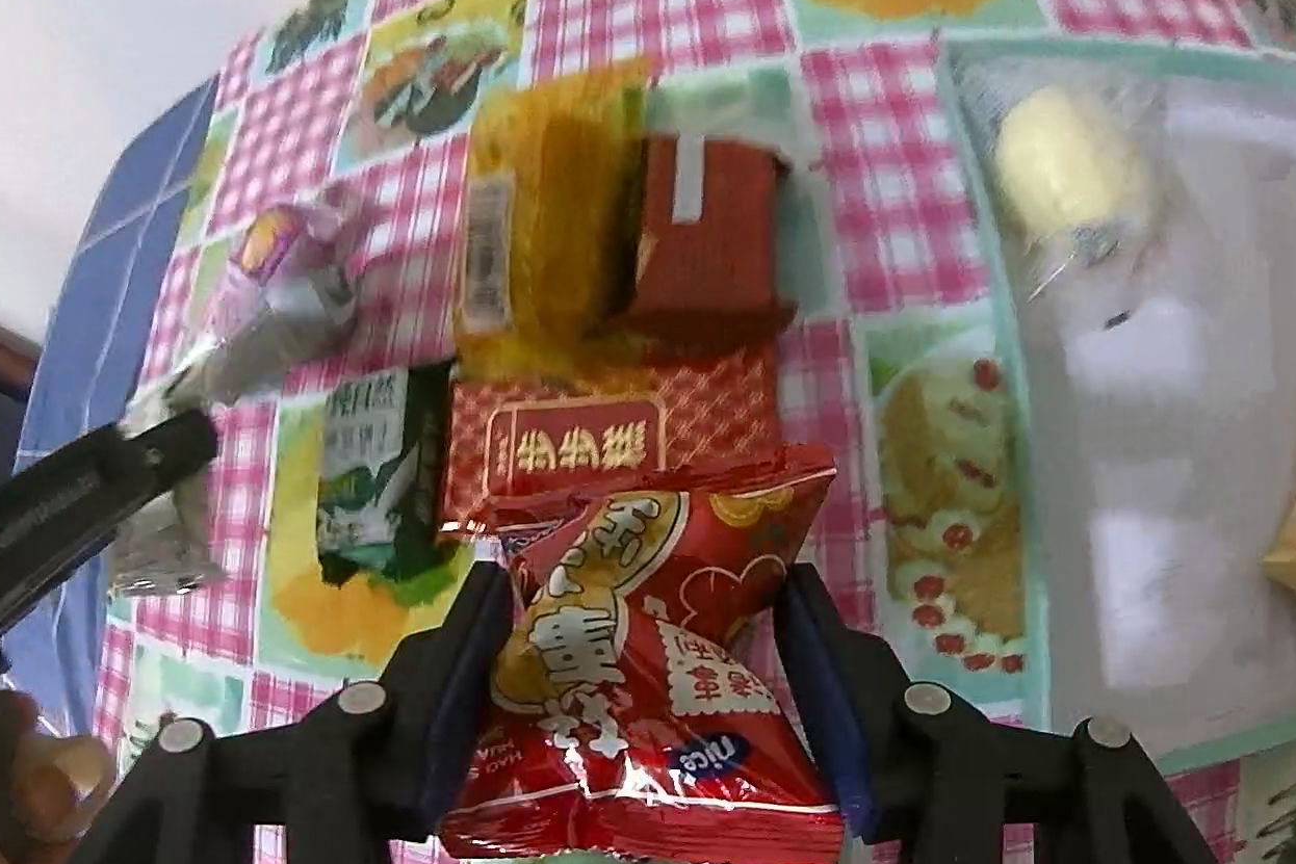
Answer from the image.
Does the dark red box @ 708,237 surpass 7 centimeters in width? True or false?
False
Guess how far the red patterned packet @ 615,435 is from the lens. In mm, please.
194 millimeters
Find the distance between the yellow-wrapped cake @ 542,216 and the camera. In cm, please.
18.2 centimeters
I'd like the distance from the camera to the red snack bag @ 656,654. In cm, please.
9.2 centimeters
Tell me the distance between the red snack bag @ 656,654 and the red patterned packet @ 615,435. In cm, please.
10.6 centimeters
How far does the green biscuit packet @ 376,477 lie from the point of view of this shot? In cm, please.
19.9 centimeters
